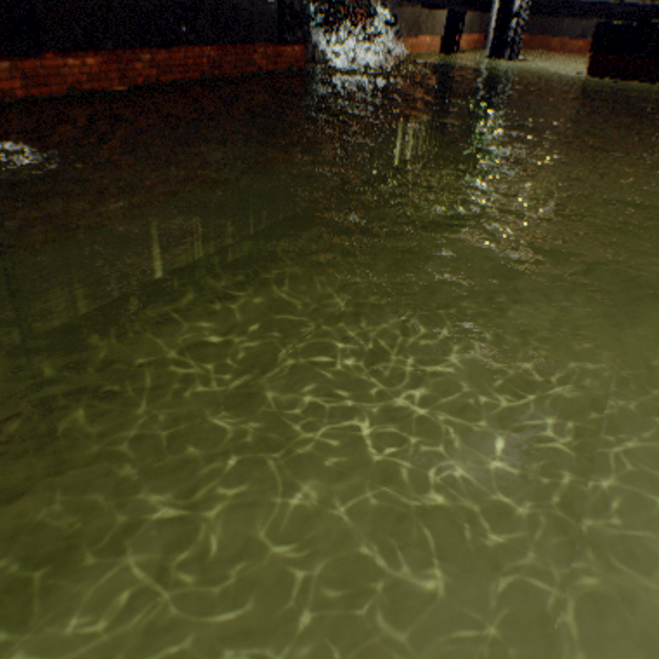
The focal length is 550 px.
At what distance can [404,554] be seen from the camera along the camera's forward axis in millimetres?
6291

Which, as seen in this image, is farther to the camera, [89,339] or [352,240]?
[352,240]

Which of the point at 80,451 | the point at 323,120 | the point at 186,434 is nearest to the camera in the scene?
the point at 80,451

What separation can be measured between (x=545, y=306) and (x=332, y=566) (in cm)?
821

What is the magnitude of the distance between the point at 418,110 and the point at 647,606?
15.8 metres

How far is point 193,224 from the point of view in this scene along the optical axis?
33.2 feet

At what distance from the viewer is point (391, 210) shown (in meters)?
15.4

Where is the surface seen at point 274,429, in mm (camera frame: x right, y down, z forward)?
(-775, 1429, 7886)

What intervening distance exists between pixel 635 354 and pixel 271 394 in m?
6.62

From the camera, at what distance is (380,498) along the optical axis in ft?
22.5

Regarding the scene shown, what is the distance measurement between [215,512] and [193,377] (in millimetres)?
2462

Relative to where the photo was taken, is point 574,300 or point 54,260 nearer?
point 54,260

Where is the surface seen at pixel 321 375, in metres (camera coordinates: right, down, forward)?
(-0.13, 0.78, 9.26)

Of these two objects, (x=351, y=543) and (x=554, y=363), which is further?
(x=554, y=363)

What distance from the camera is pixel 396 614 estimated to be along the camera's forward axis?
5739mm

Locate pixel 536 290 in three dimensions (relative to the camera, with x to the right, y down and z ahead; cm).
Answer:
(480, -89, 1280)

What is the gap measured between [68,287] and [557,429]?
7539mm

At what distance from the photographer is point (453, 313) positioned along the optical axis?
1123 cm

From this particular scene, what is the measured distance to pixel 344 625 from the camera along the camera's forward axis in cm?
562

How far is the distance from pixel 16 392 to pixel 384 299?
7406 mm

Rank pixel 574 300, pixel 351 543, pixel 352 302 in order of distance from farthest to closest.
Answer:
pixel 574 300 → pixel 352 302 → pixel 351 543

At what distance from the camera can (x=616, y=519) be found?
260 inches

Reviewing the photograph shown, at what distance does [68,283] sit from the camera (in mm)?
8124
